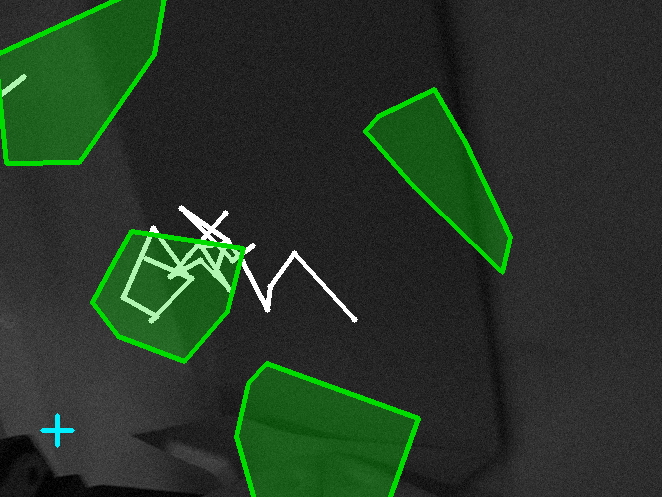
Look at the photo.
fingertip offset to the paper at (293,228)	6 mm left / 42 mm up / 24 mm forward
